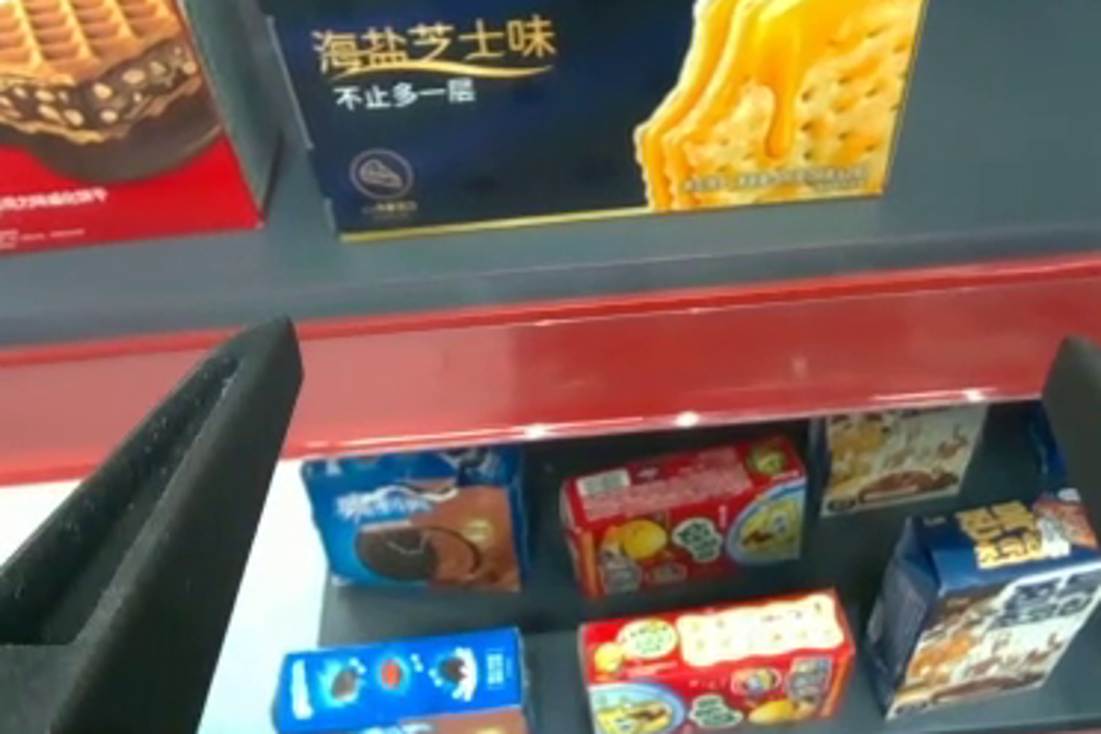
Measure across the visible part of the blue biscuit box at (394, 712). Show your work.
Physical size ≈ 12.6 cm
Edge pixels: (278, 725), (522, 698)
Apparent size = √((522 - 278)² + (725 - 698)²) = 245 px
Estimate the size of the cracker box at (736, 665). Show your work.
Physical size ≈ 14.1 cm
Edge pixels: (591, 686), (852, 650)
Apparent size = √((852 - 591)² + (686 - 650)²) = 263 px
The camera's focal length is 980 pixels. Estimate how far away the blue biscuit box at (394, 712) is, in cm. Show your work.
Depth = focal length × physical size / apparent size = 980 × 12.6 / 245 = 50.4 cm
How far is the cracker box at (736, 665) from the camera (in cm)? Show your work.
Depth = focal length × physical size / apparent size = 980 × 14.1 / 263 = 52.5 cm
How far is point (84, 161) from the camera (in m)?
0.252
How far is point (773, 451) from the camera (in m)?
0.558
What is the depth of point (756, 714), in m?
0.556
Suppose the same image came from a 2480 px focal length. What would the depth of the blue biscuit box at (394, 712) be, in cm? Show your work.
Depth = focal length × physical size / apparent size = 2480 × 12.6 / 245 = 127.5 cm
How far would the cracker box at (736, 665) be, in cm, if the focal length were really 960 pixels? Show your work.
Depth = focal length × physical size / apparent size = 960 × 14.1 / 263 = 51.5 cm
